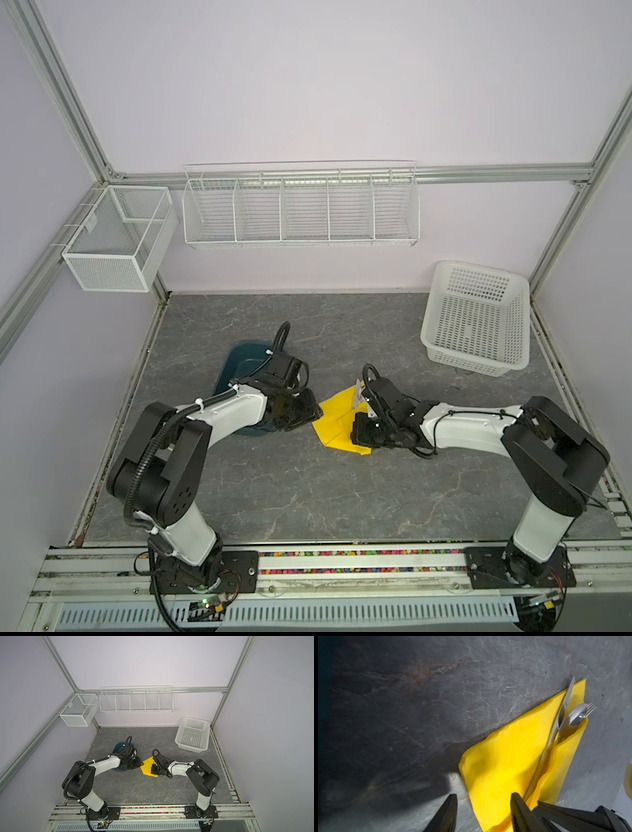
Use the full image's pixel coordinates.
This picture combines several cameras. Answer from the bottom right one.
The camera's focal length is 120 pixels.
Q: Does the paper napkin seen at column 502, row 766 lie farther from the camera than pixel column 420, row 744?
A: Yep.
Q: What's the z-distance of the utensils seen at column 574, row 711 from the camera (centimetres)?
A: Approx. 13.9 cm.
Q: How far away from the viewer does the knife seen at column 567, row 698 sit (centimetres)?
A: Approx. 14.0 cm.
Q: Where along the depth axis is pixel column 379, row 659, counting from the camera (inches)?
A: Approx. 2.6 in.
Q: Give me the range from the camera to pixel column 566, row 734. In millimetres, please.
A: Approx. 153 mm.
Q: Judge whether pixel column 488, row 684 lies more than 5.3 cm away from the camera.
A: Yep.
